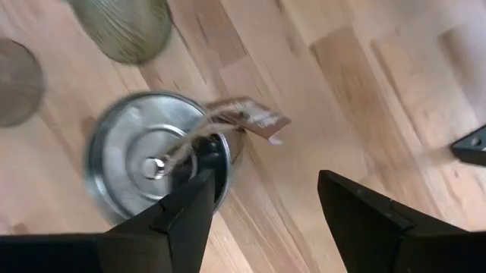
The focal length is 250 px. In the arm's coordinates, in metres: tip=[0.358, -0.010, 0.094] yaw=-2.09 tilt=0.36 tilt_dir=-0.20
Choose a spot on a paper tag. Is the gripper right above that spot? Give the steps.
Paper tag: at (259, 120)
Going straight down, the gripper lands at: (274, 157)
Offset right in the picture ~ -0.008 m
Offset up in the picture ~ 0.028 m
Picture right, in the arm's axes = (cos(yaw), sin(yaw)) = (cos(-2.09), sin(-2.09)) = (-0.496, -0.868)
Picture up, in the arm's axes = (-sin(yaw), cos(yaw)) = (0.868, -0.496)
Move = offset right * picture right + offset up * picture up = -0.008 * (-0.496, -0.868) + 0.028 * (0.868, -0.496) = (0.028, -0.007) m
Target = tip + move = (0.358, -0.010) + (0.028, -0.007) = (0.386, -0.017) m
Length of the move = sqrt(0.028**2 + (-0.007)**2) = 0.029 m
Lined up (within 0.02 m)? 0.029 >= 0.02, so no
